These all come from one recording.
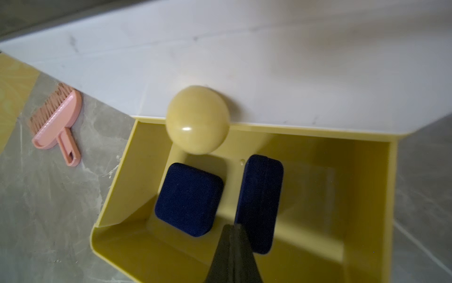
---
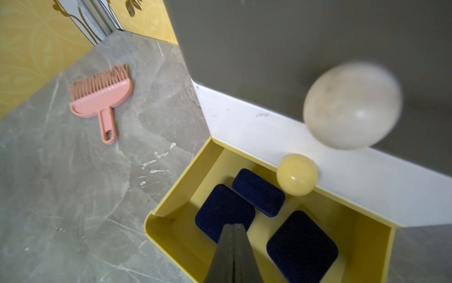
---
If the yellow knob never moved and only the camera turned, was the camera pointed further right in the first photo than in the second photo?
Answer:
yes
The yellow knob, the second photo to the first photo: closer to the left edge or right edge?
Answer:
left edge
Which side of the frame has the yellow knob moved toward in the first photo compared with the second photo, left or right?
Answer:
left
